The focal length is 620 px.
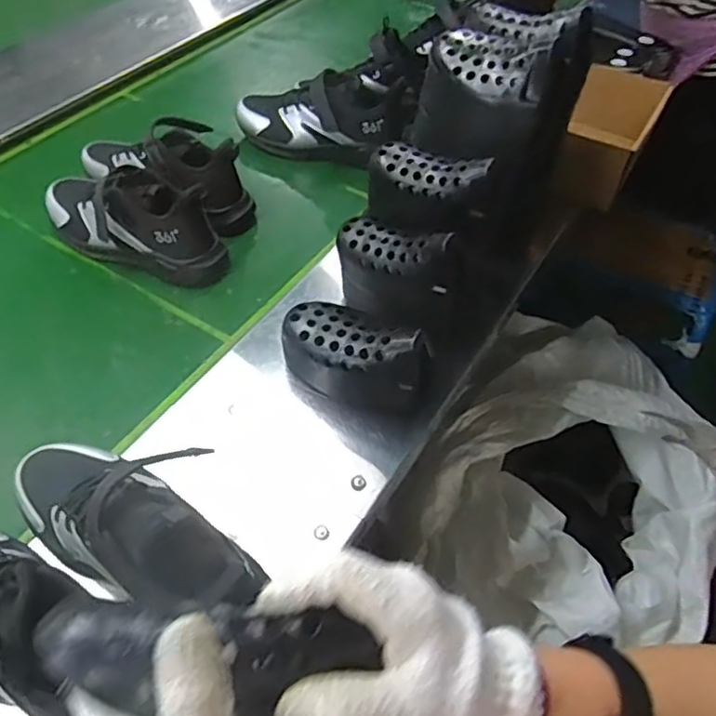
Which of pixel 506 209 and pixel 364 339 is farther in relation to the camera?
pixel 506 209

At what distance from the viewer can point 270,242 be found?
853mm

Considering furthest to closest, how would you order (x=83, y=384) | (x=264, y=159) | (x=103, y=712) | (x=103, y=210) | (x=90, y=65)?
(x=90, y=65) > (x=264, y=159) > (x=103, y=210) > (x=83, y=384) > (x=103, y=712)

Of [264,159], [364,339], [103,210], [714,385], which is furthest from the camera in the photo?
[714,385]

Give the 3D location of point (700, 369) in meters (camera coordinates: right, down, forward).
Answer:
(0.911, 0.031, 1.646)

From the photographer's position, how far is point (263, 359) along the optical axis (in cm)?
67.6

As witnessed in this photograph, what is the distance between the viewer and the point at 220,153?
793 mm

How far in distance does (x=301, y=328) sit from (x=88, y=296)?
12.68 inches

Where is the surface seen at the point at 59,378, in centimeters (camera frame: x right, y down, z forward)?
(-33.4, 2.3, 69.2)

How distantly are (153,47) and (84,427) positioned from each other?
35.31 inches

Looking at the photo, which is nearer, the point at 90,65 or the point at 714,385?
the point at 90,65

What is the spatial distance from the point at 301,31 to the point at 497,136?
782mm

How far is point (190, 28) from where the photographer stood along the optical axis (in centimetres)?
126.2

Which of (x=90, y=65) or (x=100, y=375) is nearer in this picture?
(x=100, y=375)

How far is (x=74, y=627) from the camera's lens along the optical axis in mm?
285

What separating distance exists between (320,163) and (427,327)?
1.419ft

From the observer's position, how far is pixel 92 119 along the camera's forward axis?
1008 mm

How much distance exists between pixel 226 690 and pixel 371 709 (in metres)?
0.07

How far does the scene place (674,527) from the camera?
0.91 m

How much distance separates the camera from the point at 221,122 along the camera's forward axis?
1.01 meters

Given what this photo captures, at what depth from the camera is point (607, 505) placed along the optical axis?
100.9cm

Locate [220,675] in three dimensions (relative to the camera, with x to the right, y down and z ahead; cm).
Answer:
(-6.0, 14.0, 27.2)

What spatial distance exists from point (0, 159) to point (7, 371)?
1.418 ft
